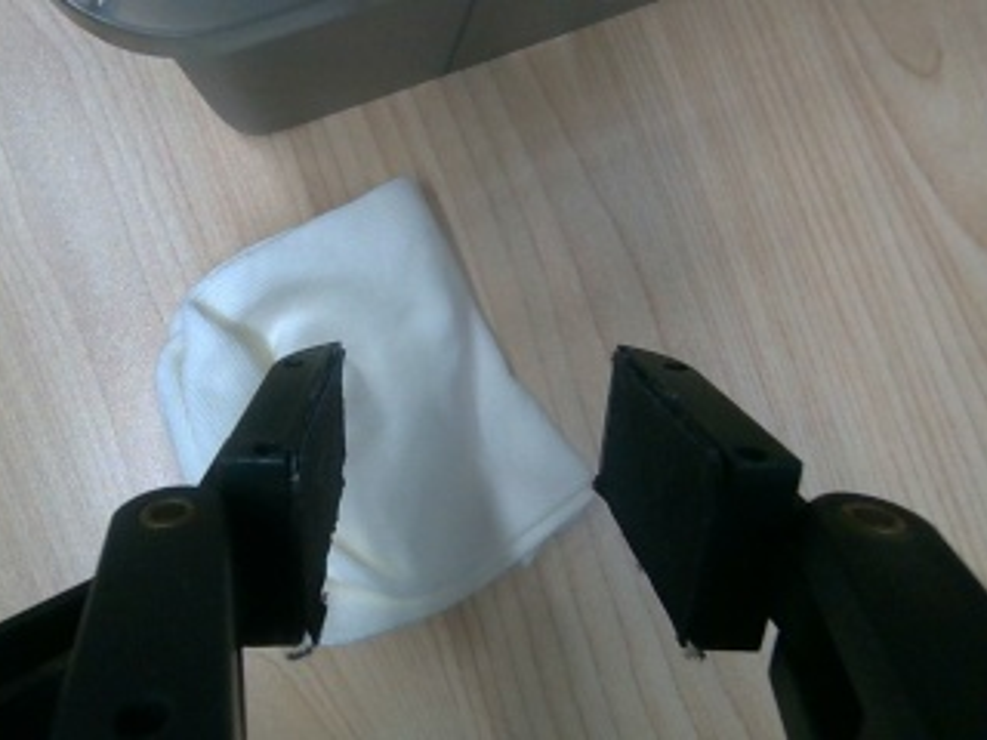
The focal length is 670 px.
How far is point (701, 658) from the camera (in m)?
0.173
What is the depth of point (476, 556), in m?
0.163
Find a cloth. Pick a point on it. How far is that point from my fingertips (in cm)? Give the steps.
Where the fingertips would meet: pixel (461, 421), depth ~ 11.2 cm
Cloth: pixel (467, 473), depth ~ 16.2 cm
Ahead = object depth - fingertip depth = 16.2 - 11.2 = 5.0 cm
Right of the fingertips ~ 0.5 cm
Down from the fingertips ~ 1.6 cm
Total distance = sqrt(ahead**2 + right**2 + down**2) = sqrt(5.0**2 + 0.5**2 + 1.6**2) = 5.3 cm
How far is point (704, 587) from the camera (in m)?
0.075
